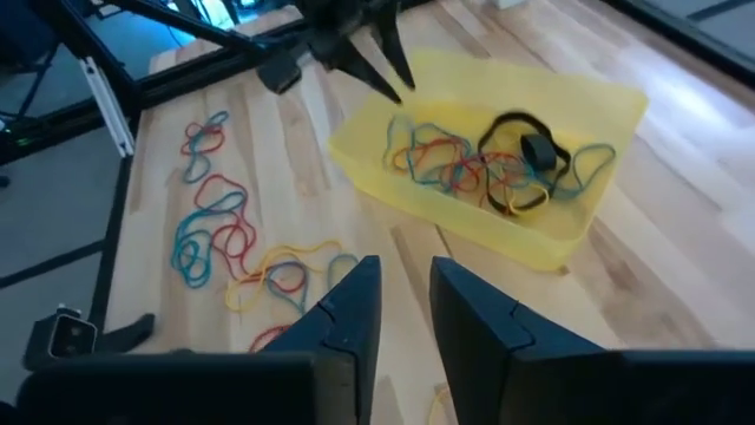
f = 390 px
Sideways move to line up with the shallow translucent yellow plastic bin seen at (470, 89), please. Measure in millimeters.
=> 102 mm to the right
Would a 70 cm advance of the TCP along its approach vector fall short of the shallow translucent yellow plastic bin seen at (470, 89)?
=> no
